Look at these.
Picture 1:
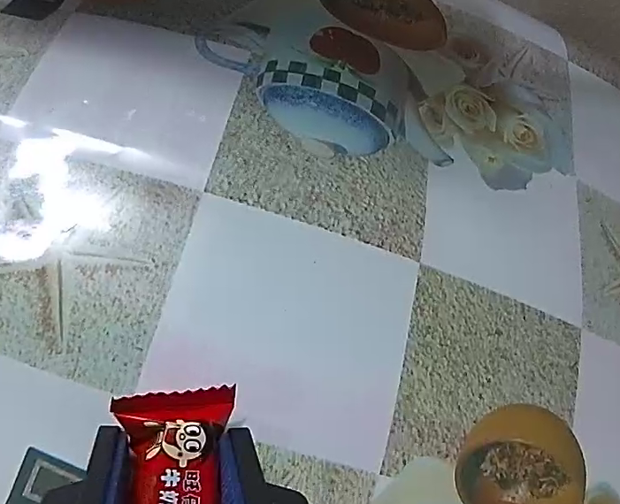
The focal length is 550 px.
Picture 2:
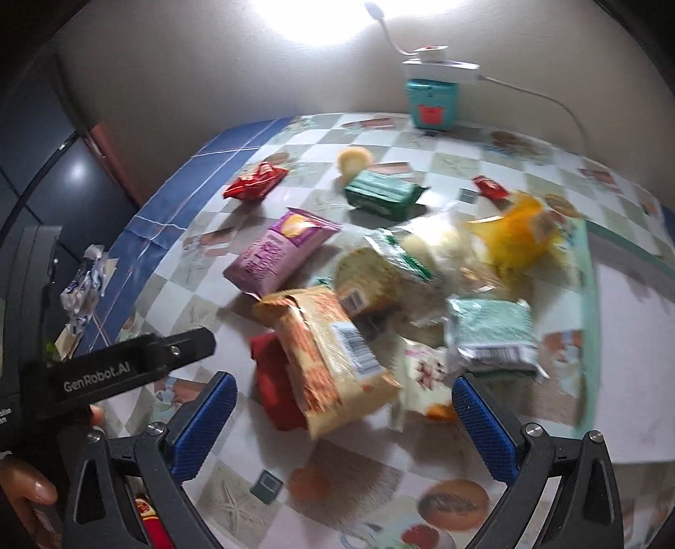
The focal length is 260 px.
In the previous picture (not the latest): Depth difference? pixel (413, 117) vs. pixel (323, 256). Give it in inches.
1.2

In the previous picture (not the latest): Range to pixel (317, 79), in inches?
7.1

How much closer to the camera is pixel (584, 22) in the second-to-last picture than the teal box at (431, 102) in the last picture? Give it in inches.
2.8

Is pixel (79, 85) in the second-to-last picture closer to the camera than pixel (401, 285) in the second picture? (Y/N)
Y.

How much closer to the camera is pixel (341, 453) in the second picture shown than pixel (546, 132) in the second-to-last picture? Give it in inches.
1.8

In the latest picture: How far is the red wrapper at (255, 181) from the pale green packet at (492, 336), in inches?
12.0

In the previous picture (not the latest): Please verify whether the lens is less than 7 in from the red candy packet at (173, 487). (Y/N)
Y.

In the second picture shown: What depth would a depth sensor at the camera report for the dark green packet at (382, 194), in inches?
9.6

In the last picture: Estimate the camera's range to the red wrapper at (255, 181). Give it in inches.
11.5

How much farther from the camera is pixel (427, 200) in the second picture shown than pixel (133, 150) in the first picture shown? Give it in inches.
4.3

